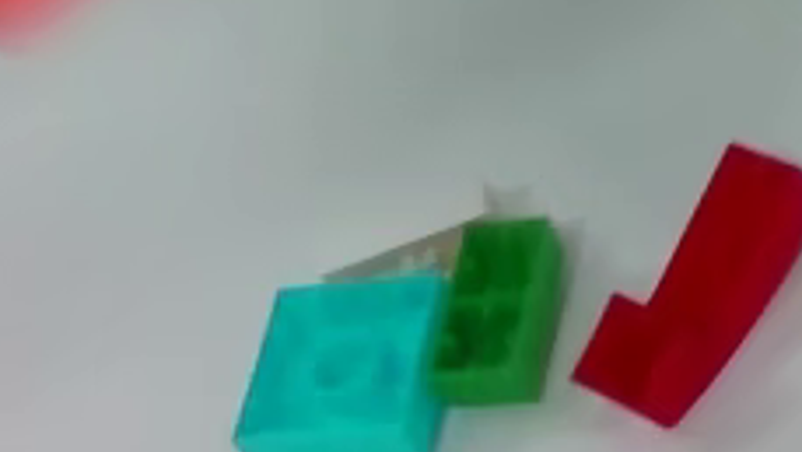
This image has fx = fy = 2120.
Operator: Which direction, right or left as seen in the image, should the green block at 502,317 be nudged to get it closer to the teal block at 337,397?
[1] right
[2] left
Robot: 2
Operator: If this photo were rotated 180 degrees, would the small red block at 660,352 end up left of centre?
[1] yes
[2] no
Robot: 1
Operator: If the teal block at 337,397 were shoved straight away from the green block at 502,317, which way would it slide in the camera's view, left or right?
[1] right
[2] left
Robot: 2
